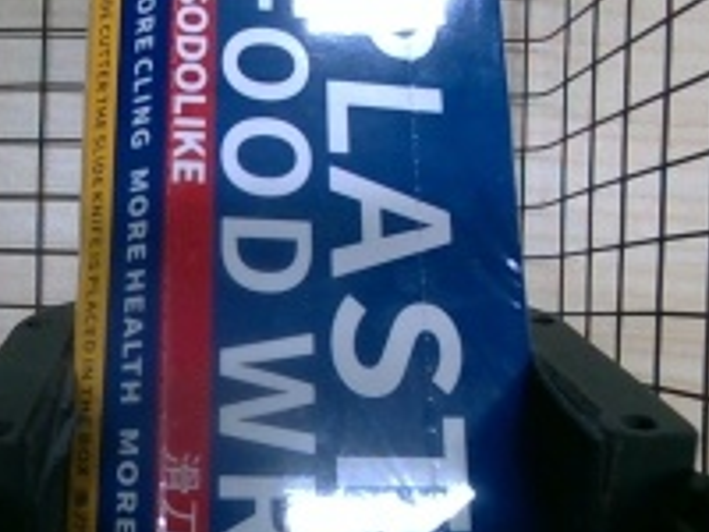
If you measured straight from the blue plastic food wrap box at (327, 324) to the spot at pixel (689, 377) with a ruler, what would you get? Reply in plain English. A straight line from the blue plastic food wrap box at (327, 324) to the spot at pixel (689, 377) would be 159 mm long.
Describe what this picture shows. A blue box of plastic food wrap with red and yellow stripes sits between two dark gripper fingers, with a wire grid and a pale surface behind it.
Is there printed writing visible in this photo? Yes, there is.
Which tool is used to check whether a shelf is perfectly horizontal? A spirit level.
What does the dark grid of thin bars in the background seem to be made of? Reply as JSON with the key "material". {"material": "metal wire"}
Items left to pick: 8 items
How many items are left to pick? There are 8 items left to pick.
